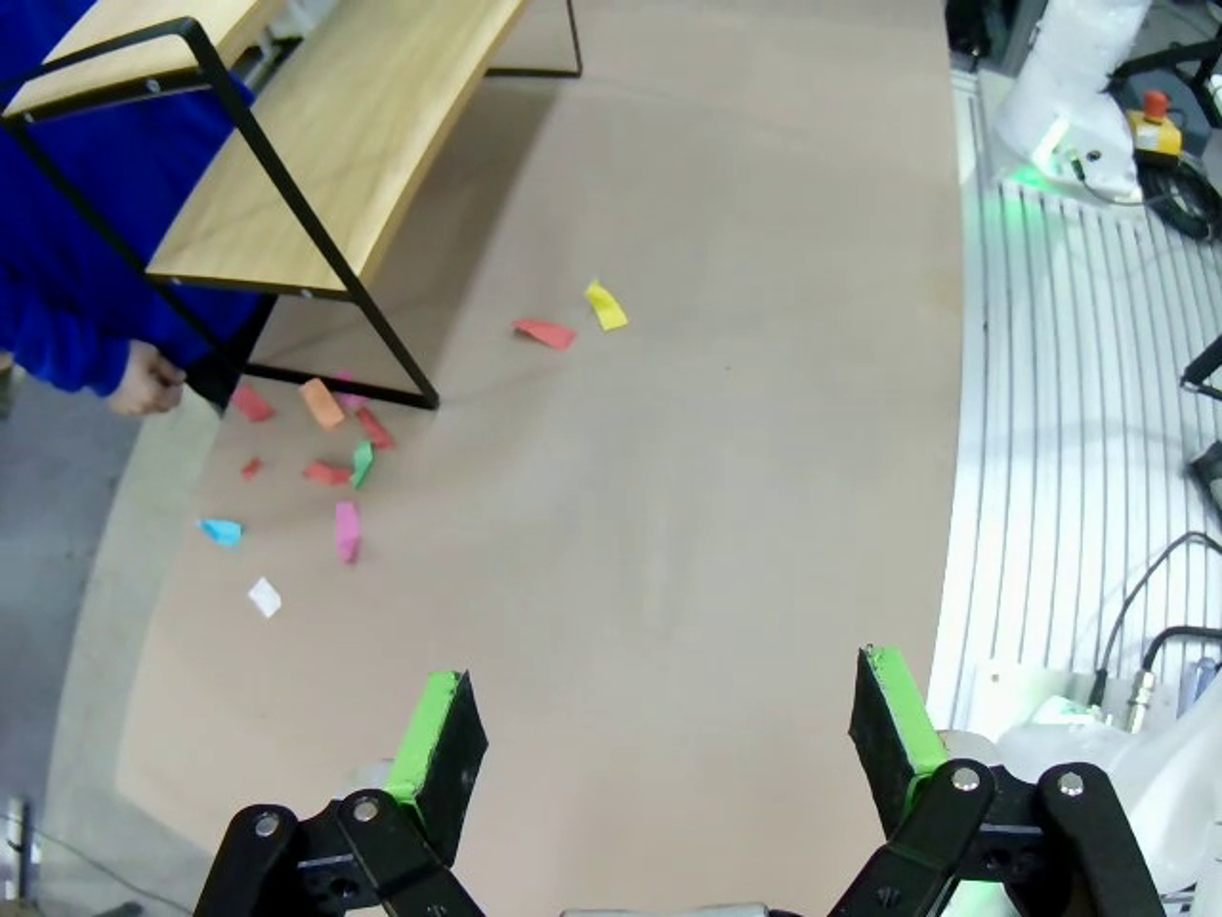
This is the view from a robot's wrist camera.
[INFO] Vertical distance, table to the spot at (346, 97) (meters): 0.162
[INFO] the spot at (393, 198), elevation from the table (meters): 0.162
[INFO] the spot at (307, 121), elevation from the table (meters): 0.162
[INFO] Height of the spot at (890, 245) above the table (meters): 0.000
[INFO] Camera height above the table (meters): 0.466
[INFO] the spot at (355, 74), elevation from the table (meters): 0.161
